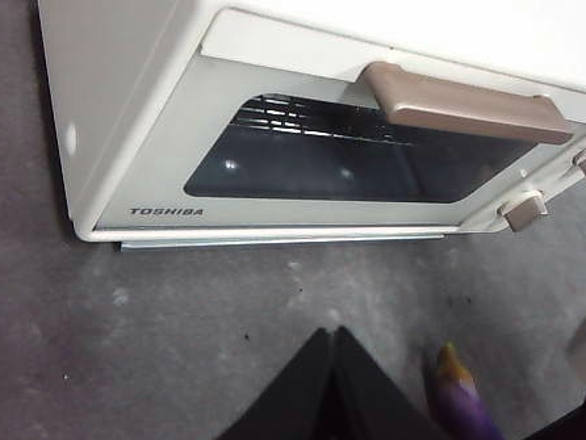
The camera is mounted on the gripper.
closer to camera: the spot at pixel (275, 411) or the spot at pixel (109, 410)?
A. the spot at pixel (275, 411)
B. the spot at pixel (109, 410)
A.
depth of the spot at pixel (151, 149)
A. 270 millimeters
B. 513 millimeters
A.
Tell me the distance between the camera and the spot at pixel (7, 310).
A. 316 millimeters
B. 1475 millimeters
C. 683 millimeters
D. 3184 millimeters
A.
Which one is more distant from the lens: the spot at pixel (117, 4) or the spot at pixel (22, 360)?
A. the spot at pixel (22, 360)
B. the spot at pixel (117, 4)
A.
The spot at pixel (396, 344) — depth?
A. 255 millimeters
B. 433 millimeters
B.
